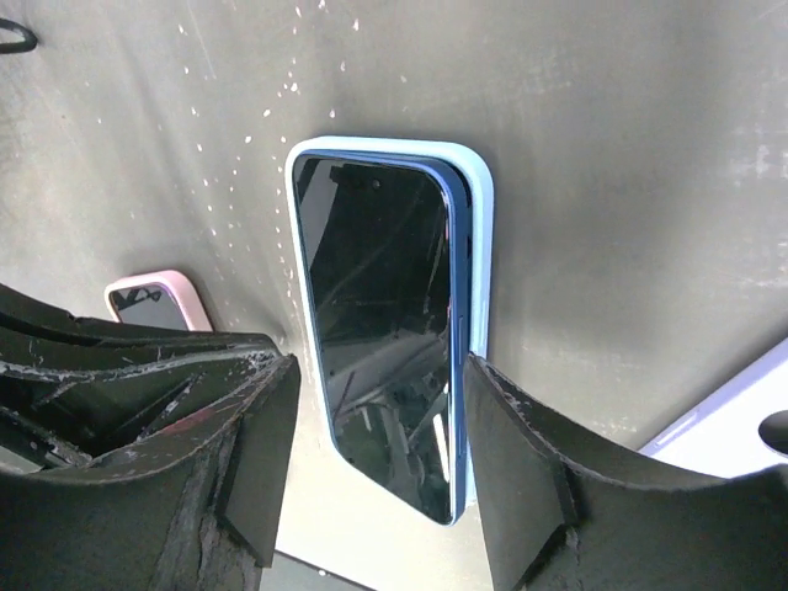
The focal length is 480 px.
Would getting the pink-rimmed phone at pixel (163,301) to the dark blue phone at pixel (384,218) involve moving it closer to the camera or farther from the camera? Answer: closer
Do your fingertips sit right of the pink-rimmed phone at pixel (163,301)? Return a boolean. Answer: true
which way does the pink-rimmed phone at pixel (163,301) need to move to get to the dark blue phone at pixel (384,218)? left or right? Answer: right
